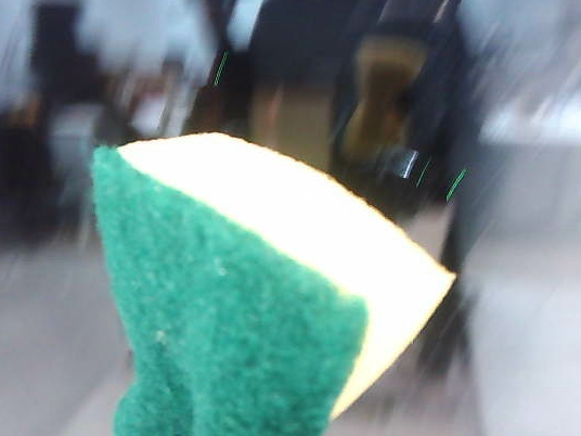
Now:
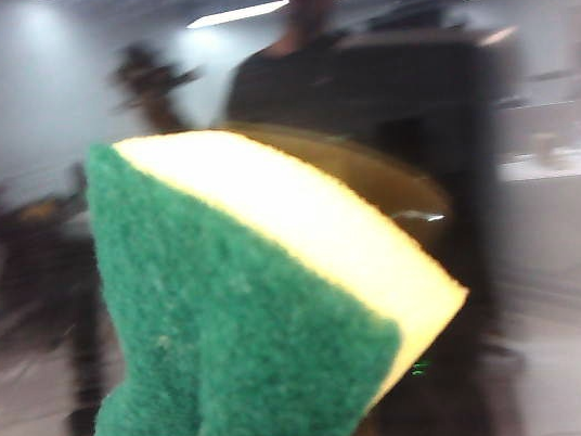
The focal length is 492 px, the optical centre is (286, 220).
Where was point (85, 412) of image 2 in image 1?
hidden
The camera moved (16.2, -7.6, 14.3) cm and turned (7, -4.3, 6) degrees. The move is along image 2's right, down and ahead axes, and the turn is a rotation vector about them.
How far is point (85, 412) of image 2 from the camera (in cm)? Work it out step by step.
In image 1: hidden, so can't triangulate
Depth by eye ≈ 91.6 cm
